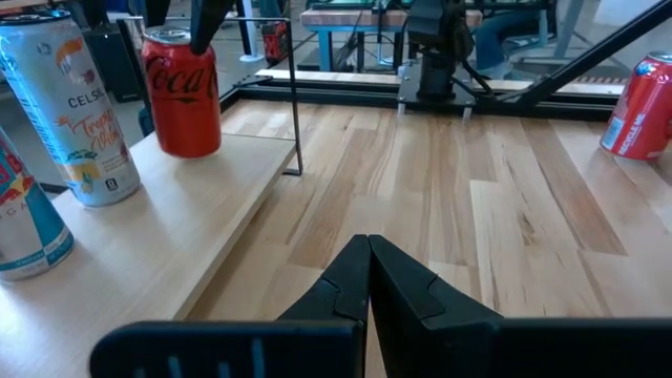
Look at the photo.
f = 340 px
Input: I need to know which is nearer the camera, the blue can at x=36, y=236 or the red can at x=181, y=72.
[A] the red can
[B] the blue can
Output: B
